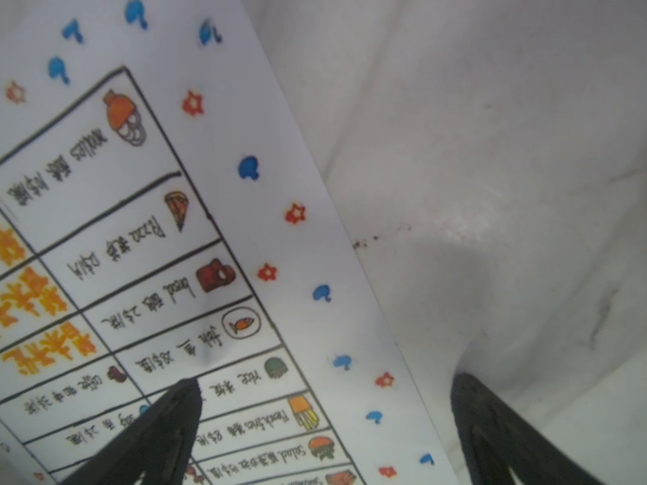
how far sideways is the sheet seen at column 149, row 256 from the tool tip
Measure in inches. -> left: 2.5 inches
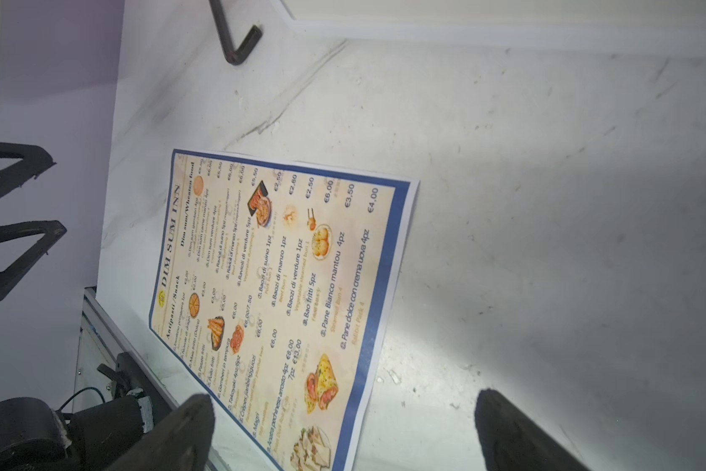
how far sideways is the menu seen at column 283, row 242 from the tool tip
Measure in inches. -> left: 1.8 inches
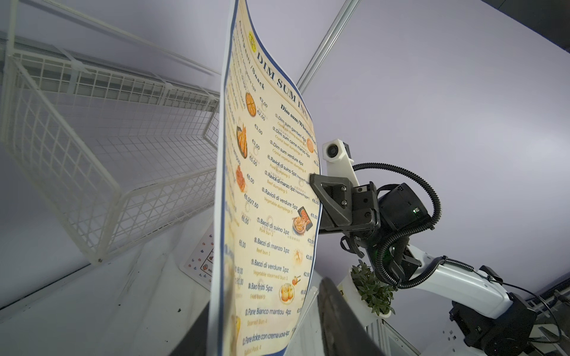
how far sideways is the curled menu seen at column 268, row 204 from the tool tip
Measure in inches. -> left: 0.5 inches
